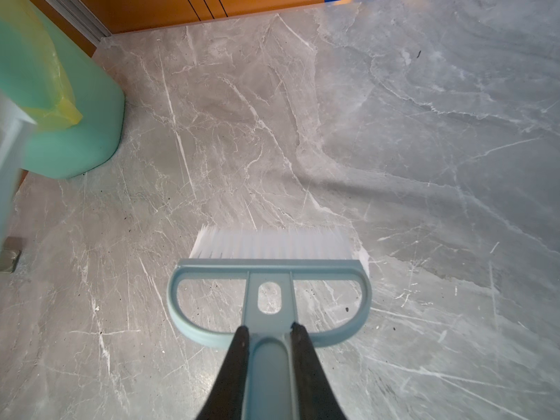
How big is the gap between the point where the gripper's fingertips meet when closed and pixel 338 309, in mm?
158

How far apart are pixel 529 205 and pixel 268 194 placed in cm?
24.3

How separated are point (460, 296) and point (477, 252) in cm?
3.9

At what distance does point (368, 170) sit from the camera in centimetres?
26.3

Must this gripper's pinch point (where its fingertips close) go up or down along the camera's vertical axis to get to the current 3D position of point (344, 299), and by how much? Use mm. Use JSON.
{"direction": "down", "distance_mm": 33}

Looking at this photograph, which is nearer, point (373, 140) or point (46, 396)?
point (373, 140)

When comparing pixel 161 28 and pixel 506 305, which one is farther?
pixel 161 28

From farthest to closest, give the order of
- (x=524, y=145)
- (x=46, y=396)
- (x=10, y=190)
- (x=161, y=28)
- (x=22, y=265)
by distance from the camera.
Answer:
(x=161, y=28)
(x=22, y=265)
(x=46, y=396)
(x=524, y=145)
(x=10, y=190)

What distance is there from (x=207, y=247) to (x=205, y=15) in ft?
1.744

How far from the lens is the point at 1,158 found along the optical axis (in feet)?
0.377

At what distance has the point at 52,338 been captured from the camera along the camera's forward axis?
13.53 inches

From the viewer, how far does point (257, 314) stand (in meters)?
0.099

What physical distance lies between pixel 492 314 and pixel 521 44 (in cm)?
25.6

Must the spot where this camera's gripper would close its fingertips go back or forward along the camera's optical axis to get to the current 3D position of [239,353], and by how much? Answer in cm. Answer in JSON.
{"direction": "back", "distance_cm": 2.4}

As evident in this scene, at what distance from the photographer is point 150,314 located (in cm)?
30.1

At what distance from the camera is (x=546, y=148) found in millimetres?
218

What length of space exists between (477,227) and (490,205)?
22 millimetres

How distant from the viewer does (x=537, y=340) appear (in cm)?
18.7

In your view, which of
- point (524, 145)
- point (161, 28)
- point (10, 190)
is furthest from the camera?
point (161, 28)

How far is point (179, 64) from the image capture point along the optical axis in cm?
43.7

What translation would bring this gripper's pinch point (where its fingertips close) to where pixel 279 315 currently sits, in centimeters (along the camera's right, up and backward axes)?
(0.5, 0.7, -0.3)

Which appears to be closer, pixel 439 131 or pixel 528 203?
pixel 528 203

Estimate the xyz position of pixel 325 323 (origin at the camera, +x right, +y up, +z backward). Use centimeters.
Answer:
(4.4, -10.3, -23.5)

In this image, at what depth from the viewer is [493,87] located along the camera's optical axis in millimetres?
247

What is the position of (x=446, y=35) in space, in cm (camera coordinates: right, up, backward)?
(19.4, 19.2, -27.9)

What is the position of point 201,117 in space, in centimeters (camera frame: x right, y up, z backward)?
(-12.9, 14.0, -37.5)

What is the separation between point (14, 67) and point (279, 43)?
0.342 metres
